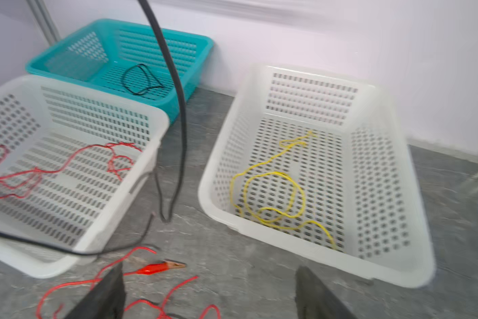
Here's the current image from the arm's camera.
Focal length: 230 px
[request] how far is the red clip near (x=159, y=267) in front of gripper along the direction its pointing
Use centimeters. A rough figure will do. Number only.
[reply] 16
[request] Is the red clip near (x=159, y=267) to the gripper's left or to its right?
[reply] left
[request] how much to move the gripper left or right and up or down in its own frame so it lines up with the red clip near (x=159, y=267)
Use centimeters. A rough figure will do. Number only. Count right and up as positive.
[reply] (-7, -20)
